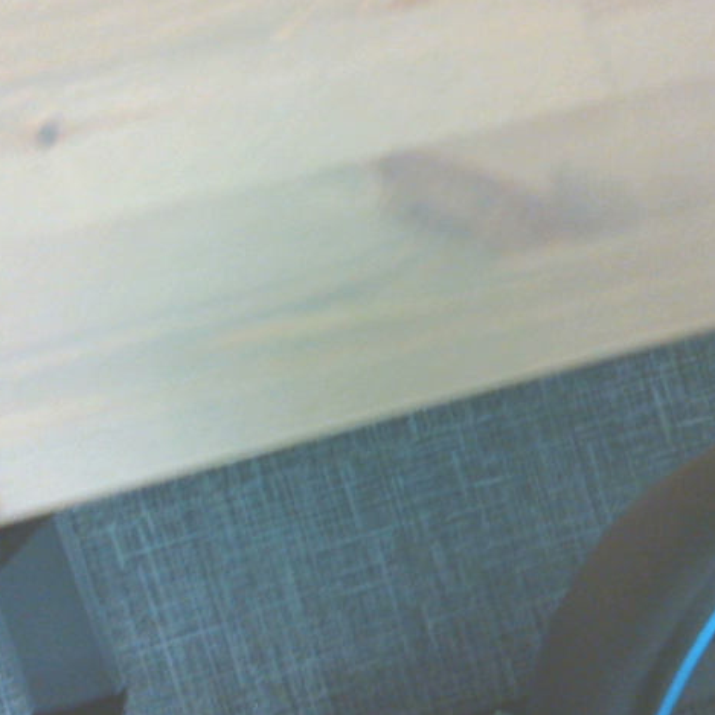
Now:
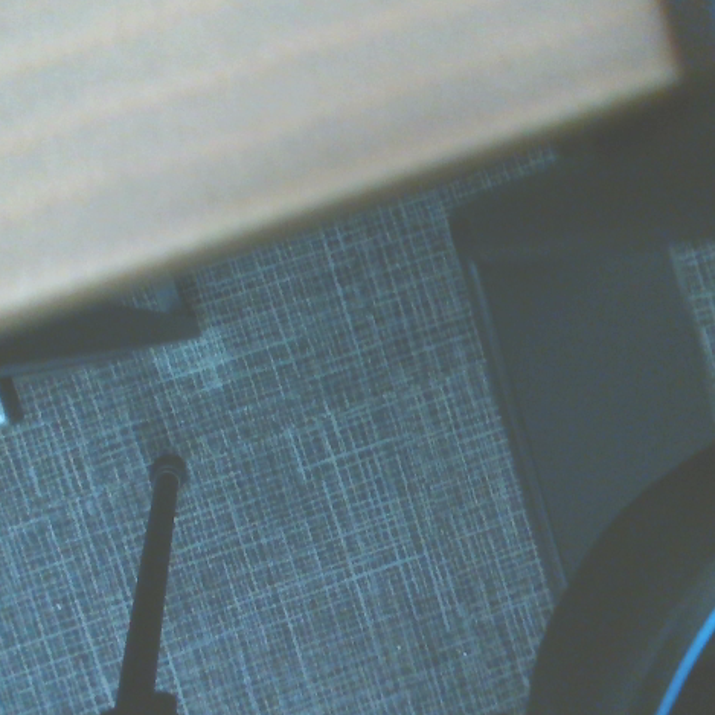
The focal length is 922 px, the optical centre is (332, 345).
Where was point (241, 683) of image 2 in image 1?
out of view
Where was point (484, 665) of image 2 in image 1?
out of view
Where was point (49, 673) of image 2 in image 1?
out of view
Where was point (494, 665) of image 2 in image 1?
out of view
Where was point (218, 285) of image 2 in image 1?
hidden
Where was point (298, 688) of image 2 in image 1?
out of view
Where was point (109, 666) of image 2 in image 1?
out of view
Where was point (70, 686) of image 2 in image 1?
out of view
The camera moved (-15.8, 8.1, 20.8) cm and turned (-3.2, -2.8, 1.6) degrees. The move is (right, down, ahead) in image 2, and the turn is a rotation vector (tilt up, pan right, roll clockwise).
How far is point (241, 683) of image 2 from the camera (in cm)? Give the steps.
In image 1: out of view, so can't triangulate
Depth by eye ≈ 85.3 cm
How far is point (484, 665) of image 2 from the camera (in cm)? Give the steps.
In image 1: out of view, so can't triangulate
Depth by eye ≈ 86.8 cm
